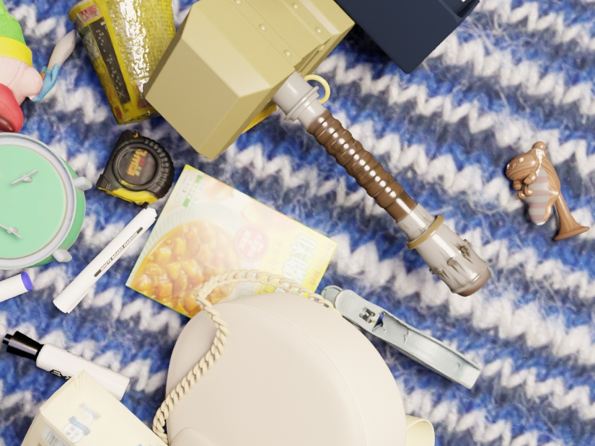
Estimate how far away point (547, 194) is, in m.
0.636
